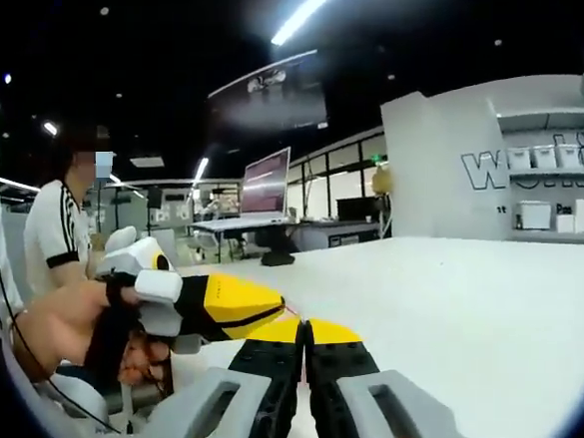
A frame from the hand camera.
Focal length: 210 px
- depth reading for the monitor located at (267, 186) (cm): 79
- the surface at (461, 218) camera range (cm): 200
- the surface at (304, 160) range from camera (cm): 520
